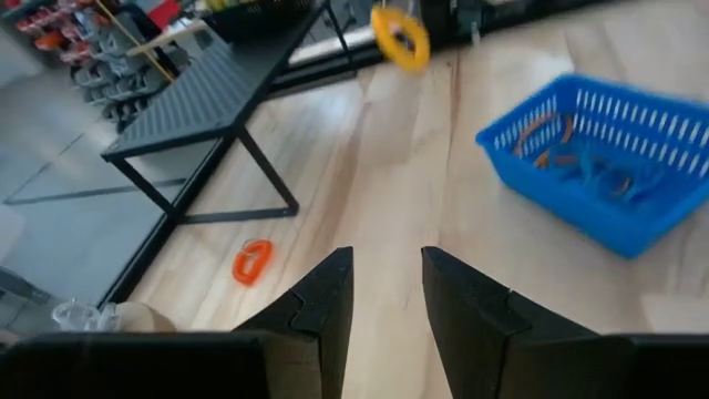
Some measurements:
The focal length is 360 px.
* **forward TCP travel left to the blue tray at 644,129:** 8 in
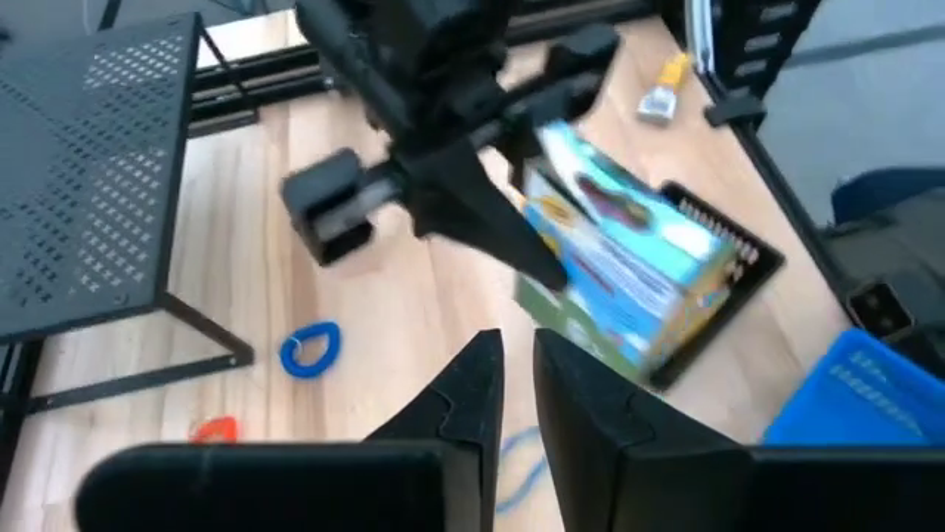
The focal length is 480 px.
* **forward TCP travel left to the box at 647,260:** 2 in
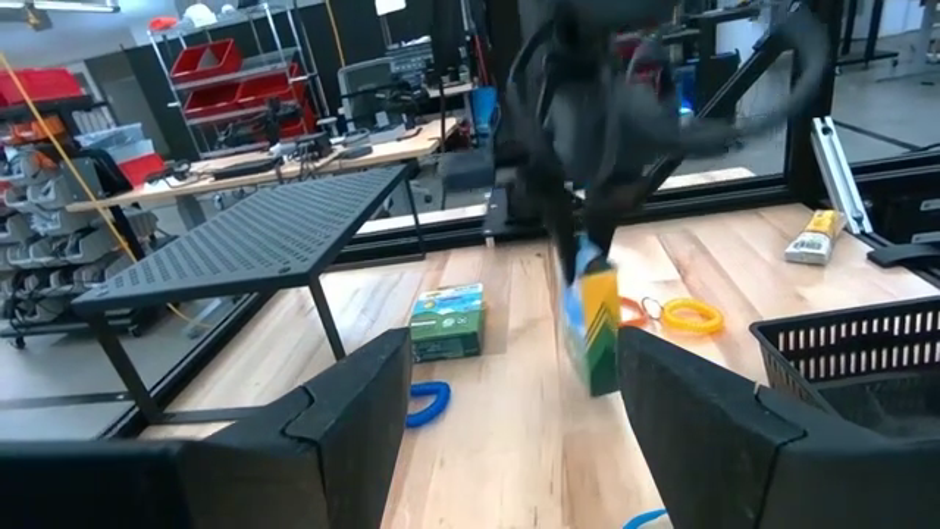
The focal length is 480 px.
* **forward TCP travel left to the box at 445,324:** 12 in
